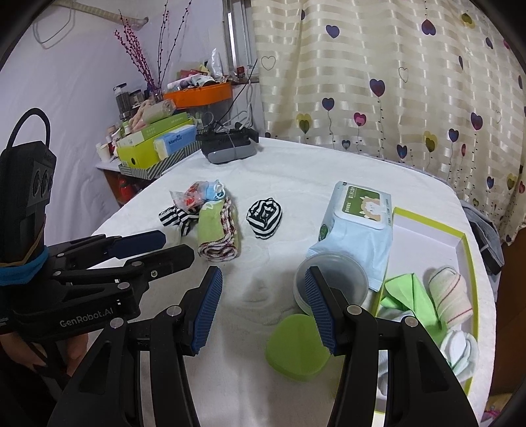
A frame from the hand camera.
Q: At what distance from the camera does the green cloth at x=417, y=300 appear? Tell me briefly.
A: Around 0.169 metres.
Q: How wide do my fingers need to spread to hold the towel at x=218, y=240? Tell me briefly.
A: I'd put it at 0.053 metres.
